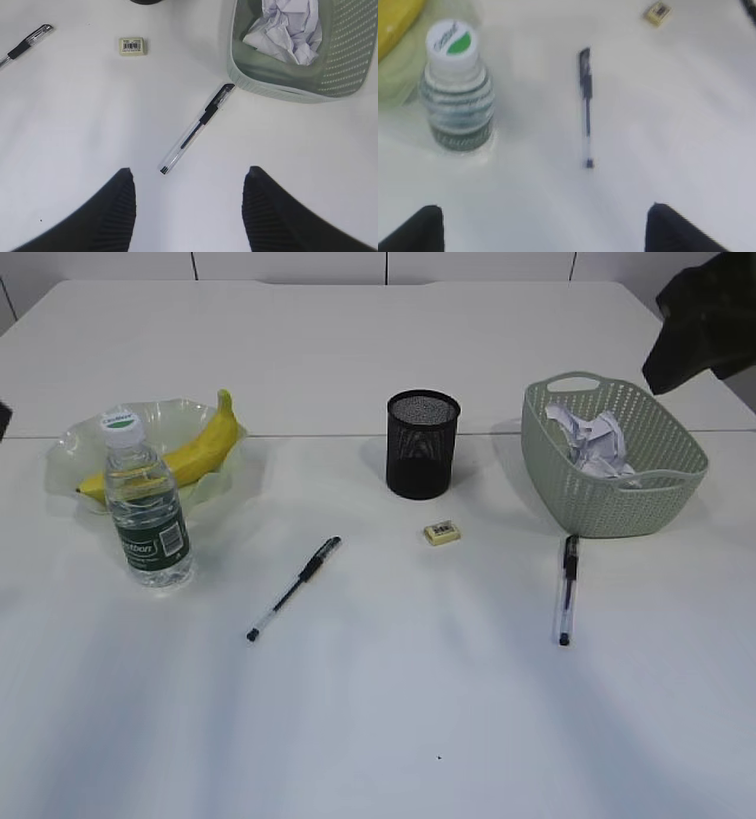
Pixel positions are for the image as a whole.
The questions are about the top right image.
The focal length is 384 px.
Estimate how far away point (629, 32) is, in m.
0.480
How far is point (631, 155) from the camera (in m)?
0.417
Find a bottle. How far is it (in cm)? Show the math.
Position in the image: (455, 89)
Opposite edges: (420, 97), (489, 75)
Span in the image = sqrt((489 - 420)^2 + (97 - 75)^2) = 72 px
True span ≈ 5.3 cm
Distance = focal length * true span / span in the image = 384 * 5.3 / 72 = 28.3 cm
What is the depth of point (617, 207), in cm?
39.4
